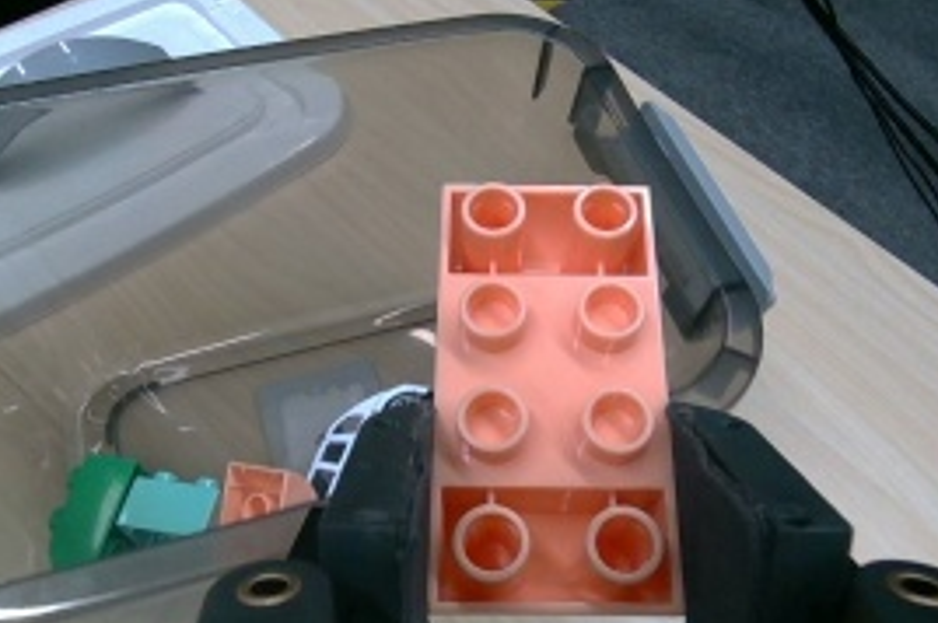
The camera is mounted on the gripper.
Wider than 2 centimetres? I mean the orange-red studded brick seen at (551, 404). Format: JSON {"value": true}
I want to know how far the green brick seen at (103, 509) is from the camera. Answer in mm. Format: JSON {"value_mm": 262}
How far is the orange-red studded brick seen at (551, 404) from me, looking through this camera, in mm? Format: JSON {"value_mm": 115}
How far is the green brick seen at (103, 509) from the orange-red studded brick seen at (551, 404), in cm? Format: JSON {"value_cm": 20.7}
